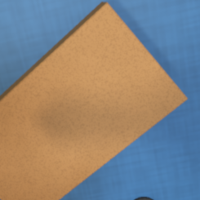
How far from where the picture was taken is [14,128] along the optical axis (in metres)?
0.241

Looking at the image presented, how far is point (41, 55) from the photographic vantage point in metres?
0.263

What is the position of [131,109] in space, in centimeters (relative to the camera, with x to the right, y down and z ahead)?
(2.2, 0.7, 24.7)

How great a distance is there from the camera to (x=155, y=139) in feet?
0.965

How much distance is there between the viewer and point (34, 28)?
0.257 metres

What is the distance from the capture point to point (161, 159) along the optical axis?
30.0 centimetres

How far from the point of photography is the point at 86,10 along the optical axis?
25.7cm

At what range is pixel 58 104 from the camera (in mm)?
240

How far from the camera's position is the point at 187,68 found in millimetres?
279

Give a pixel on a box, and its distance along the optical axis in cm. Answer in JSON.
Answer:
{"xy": [67, 115], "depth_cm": 24.3}

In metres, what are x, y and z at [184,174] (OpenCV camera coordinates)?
(0.073, 0.066, 0.307)
